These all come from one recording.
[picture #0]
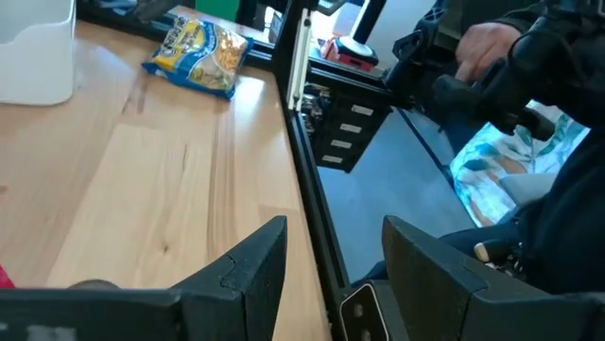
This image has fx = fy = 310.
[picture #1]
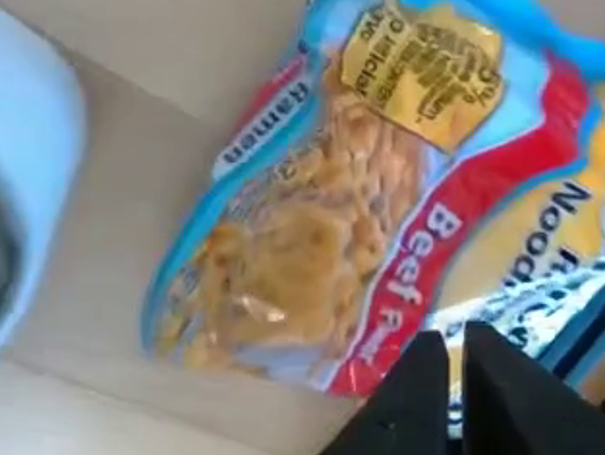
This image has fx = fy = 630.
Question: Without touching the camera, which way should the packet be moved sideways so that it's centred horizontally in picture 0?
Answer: right

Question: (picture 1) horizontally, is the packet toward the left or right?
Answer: right

